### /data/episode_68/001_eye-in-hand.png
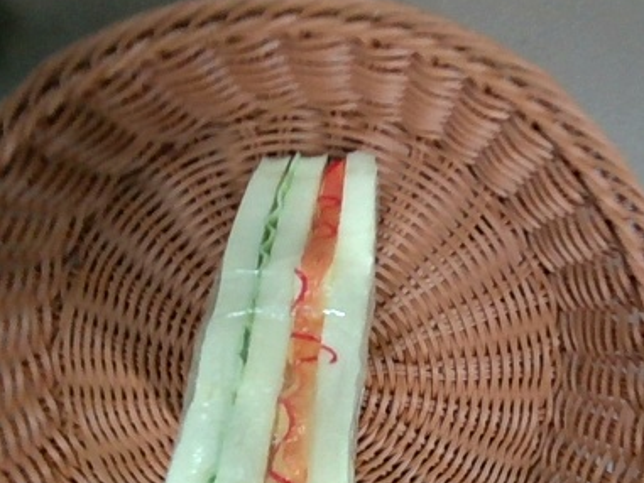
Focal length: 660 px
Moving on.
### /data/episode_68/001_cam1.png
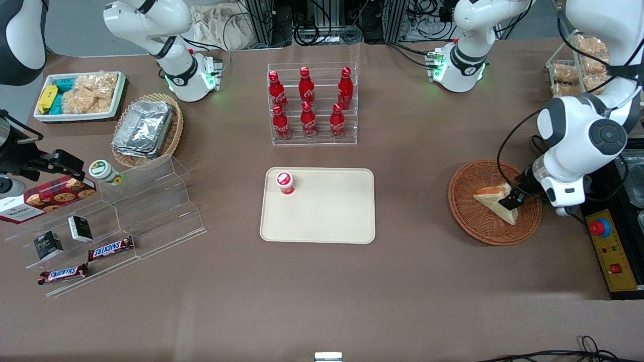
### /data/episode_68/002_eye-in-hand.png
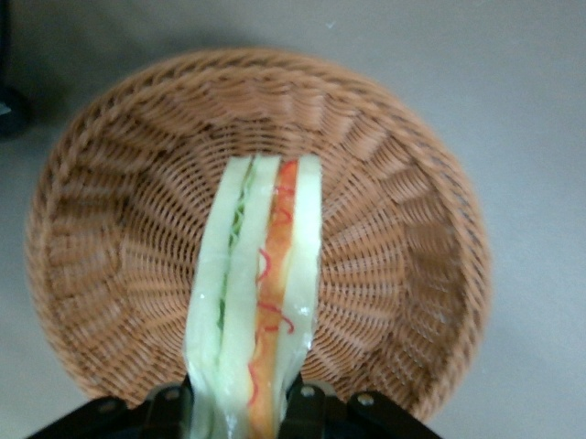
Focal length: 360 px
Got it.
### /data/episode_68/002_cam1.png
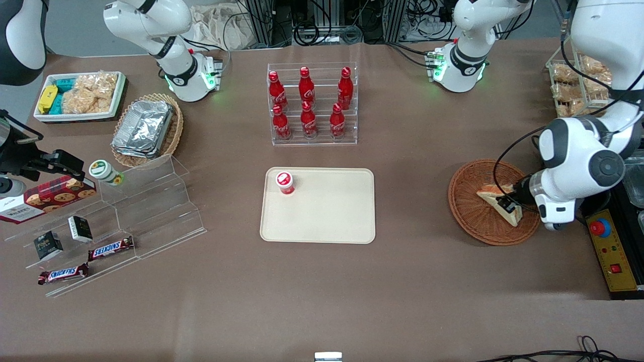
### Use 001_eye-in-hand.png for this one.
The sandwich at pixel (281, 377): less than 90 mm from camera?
Nope

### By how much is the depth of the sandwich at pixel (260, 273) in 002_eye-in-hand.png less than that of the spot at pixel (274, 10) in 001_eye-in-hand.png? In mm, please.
92

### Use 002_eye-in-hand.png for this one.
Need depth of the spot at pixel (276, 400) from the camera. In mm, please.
118

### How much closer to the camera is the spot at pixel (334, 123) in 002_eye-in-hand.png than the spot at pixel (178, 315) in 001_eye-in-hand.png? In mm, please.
59

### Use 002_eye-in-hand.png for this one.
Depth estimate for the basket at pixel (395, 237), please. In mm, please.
255

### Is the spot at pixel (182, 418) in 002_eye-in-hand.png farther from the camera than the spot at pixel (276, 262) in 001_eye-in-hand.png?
Nope

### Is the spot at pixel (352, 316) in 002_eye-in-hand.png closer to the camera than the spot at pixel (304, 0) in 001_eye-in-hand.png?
Nope

